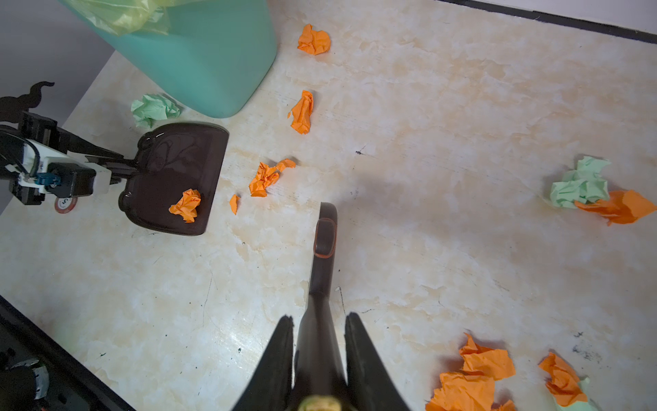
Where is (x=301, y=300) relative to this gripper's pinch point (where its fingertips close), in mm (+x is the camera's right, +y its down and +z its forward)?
(-21, 78, 205)

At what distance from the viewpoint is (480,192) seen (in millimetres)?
303

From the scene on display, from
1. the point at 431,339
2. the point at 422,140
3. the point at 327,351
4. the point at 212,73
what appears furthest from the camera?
the point at 422,140

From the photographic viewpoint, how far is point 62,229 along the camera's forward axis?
377 mm

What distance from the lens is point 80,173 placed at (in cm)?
25.9

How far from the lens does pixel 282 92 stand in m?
0.386

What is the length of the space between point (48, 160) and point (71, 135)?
6.3 cm

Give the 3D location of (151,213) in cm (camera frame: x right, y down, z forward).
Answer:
(-25.9, 2.6, 35.7)

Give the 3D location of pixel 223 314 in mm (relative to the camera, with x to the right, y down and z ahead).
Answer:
(-127, 149, 308)

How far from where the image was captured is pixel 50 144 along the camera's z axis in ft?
0.954

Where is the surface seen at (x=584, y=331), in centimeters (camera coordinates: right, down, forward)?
(29.0, 13.9, 25.2)

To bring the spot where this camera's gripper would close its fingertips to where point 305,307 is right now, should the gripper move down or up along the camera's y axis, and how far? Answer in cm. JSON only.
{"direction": "down", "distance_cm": 8.5}

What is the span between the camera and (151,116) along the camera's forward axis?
38.3cm

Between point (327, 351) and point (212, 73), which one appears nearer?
point (327, 351)

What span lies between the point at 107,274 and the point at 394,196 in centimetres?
43.5

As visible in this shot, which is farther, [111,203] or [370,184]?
[111,203]

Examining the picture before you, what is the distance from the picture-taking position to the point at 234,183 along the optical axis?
0.356 metres

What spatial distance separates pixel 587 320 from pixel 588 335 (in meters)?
0.015

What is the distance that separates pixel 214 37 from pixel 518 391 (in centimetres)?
49.9

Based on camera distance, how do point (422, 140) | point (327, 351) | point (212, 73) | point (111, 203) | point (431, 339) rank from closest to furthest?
1. point (327, 351)
2. point (431, 339)
3. point (212, 73)
4. point (422, 140)
5. point (111, 203)

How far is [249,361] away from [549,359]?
1.108 feet

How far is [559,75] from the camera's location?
12.94 inches

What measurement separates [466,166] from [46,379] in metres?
0.620

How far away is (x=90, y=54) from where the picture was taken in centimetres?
49.2

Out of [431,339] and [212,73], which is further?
[212,73]

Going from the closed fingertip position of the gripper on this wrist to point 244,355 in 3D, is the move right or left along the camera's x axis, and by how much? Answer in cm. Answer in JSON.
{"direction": "left", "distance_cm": 9.3}

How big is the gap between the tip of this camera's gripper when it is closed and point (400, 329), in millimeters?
229
